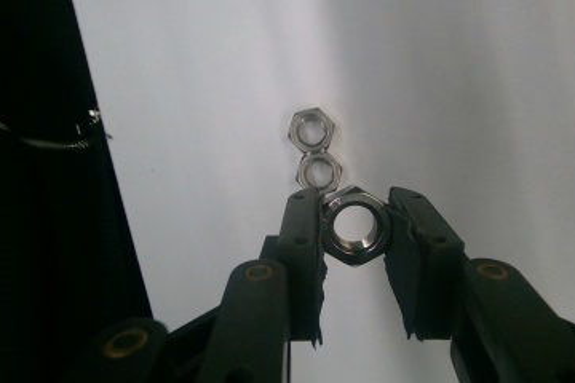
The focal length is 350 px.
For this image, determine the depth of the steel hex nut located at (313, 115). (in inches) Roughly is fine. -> 7 inches
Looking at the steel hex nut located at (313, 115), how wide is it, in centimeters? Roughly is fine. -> 2 centimeters
